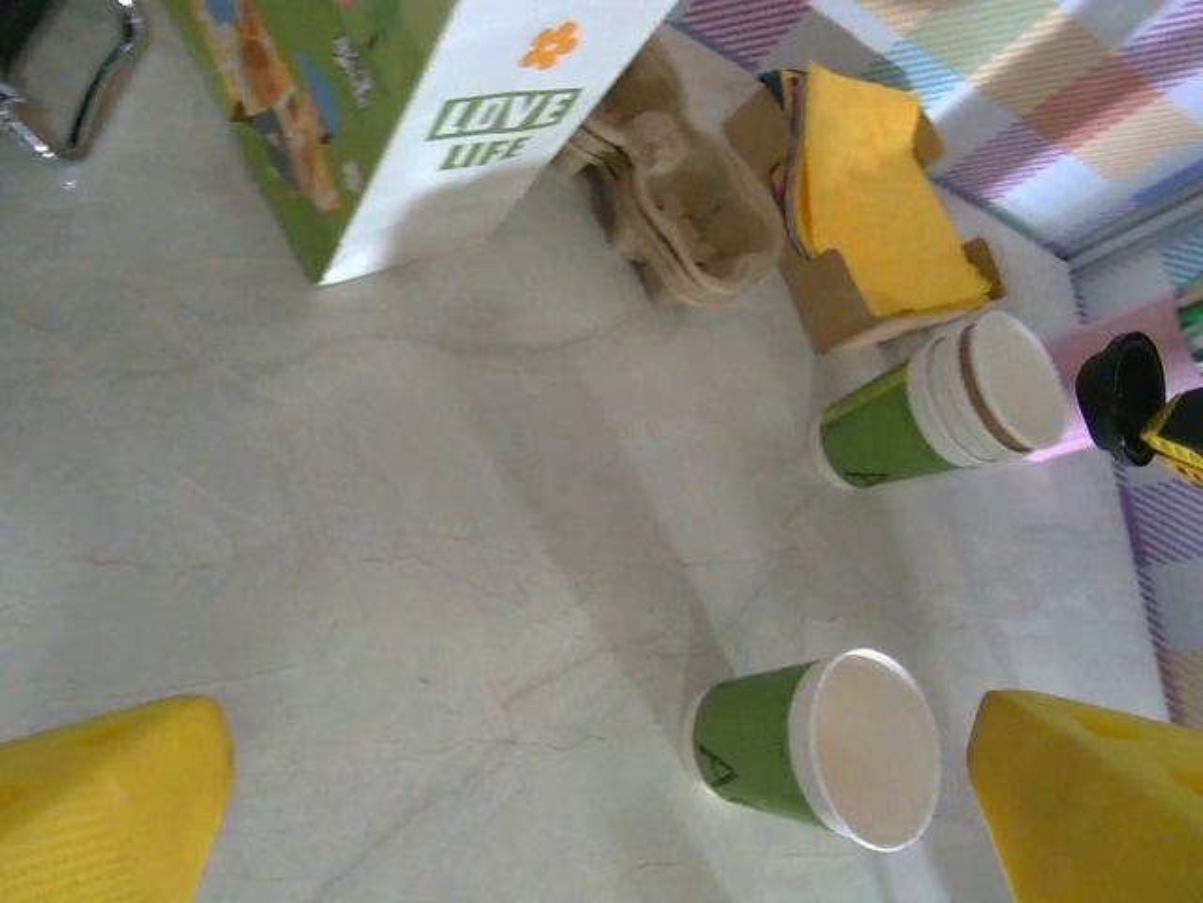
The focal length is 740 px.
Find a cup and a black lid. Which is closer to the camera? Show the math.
Cup: pixel (841, 757), depth ≈ 37.5 cm
Black lid: pixel (1121, 380), depth ≈ 50.8 cm
Comparison: 37.5 < 50.8
Closer to the camera: cup
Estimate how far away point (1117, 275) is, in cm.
87.4
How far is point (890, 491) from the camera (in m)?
0.57
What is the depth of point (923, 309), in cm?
59.1
